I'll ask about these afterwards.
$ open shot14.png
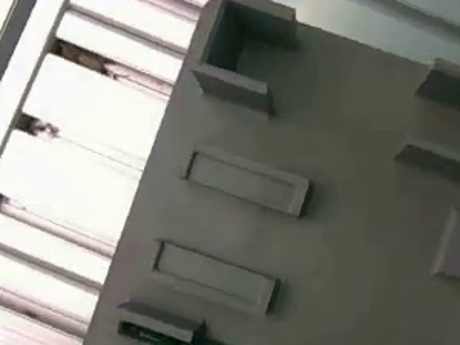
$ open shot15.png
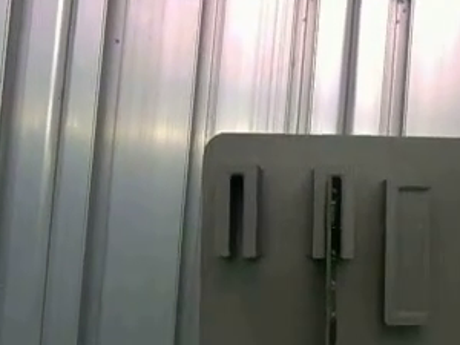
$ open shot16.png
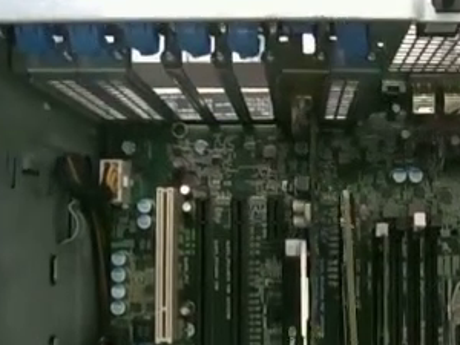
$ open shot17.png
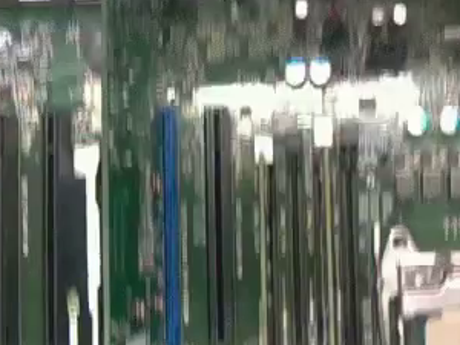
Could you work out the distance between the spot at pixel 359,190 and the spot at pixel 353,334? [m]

0.054

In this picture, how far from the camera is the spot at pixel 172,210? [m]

0.230

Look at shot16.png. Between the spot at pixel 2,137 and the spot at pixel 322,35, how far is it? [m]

0.133

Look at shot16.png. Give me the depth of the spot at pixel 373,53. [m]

0.242

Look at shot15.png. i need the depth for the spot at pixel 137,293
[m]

0.256

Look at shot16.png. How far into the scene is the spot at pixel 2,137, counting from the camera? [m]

0.256

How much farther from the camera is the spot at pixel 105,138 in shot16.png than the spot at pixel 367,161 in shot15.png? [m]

0.123

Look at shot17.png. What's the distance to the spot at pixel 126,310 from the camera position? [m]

0.176

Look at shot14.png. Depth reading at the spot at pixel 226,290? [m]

0.269

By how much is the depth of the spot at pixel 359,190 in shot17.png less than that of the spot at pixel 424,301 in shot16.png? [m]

0.104

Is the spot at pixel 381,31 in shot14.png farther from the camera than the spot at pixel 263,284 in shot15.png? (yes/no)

Yes

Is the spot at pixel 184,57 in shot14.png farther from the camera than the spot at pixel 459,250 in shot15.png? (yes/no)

Yes

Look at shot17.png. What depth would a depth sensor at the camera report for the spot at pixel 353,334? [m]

0.220

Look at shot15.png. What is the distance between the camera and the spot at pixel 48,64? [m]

0.271

